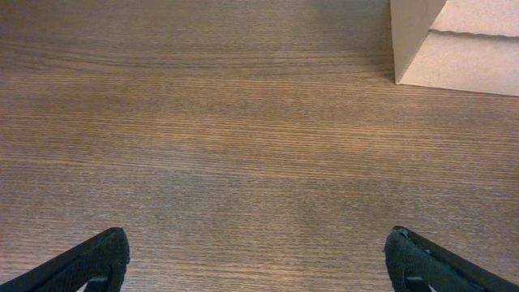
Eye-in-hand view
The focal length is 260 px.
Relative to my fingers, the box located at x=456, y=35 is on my right.
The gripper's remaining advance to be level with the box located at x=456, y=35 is 12.7 centimetres.
